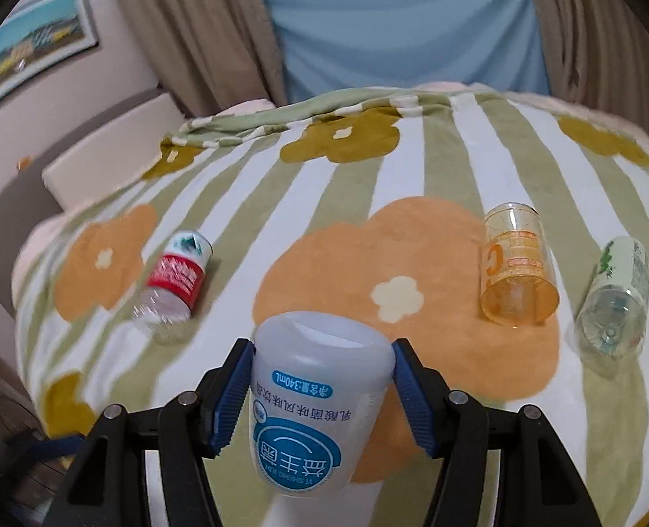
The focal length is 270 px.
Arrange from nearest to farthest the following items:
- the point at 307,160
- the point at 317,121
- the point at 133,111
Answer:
the point at 307,160, the point at 317,121, the point at 133,111

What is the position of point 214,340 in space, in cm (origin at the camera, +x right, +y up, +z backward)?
(-10.2, -7.1, -23.0)

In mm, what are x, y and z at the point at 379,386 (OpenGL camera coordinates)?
(19, -43, -86)

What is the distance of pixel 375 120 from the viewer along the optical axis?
476mm

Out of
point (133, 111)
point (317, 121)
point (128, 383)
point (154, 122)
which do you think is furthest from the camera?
point (154, 122)

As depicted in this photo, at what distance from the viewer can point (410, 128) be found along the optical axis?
0.429 m

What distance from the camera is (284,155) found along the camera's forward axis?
49.1 centimetres

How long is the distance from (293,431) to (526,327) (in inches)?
6.82

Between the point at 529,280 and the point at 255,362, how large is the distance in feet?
0.527

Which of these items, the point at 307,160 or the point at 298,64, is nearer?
the point at 307,160

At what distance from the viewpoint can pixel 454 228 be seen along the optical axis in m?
0.248

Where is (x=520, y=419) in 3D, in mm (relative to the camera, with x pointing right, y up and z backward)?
(60, -46, -55)

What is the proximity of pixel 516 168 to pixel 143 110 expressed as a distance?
1.168 m

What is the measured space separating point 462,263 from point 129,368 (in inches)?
13.82

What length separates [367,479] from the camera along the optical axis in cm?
12.0

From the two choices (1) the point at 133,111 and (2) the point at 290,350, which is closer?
(2) the point at 290,350

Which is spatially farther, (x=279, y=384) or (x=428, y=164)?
(x=428, y=164)

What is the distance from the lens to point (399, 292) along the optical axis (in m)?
0.215

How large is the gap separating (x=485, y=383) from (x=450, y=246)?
13.3 centimetres

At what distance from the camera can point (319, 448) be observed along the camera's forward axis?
0.263 ft

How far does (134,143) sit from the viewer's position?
74.1cm

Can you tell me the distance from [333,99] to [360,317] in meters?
0.579

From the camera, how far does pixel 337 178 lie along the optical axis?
1.247 ft
